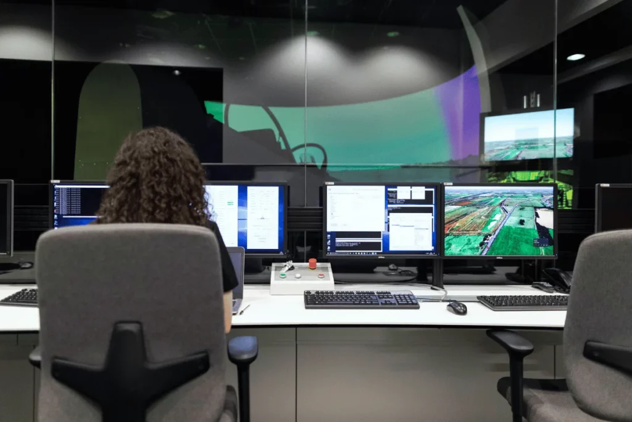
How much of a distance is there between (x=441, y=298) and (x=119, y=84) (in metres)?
2.24

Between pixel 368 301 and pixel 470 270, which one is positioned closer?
pixel 368 301

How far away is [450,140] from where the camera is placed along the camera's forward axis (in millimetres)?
2338

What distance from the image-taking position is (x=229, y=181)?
1.77 metres

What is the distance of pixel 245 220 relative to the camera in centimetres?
179

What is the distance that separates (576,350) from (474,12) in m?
2.21

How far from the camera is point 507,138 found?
227 centimetres

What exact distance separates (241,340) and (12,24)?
243 cm

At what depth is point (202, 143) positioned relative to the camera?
228 cm

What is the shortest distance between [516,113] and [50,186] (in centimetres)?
264

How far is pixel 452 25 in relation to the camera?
2369 mm

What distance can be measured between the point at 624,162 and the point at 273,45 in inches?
88.9

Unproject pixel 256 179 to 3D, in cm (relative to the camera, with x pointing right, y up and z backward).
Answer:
(-36, 19, -222)

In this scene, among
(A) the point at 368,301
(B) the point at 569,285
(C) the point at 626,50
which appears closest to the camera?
(A) the point at 368,301

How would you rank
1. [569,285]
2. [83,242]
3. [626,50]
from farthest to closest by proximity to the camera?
1. [626,50]
2. [569,285]
3. [83,242]

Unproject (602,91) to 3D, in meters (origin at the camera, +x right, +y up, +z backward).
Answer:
(1.74, 0.72, -2.20)

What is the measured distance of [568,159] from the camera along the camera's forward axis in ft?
7.14

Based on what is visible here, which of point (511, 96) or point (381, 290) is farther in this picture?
point (511, 96)

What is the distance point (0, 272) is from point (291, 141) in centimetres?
178

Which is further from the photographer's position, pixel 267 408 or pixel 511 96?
pixel 511 96

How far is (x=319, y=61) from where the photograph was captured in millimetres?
2293

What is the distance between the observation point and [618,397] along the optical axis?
0.98 m

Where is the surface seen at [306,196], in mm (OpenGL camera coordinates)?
(-58, 85, -2184)
